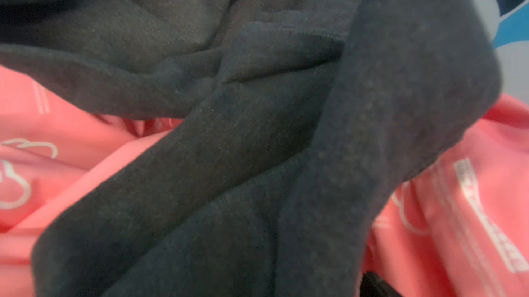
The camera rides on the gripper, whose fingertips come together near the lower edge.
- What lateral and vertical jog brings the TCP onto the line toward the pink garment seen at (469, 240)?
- 8.2 centimetres right, 2.0 centimetres up
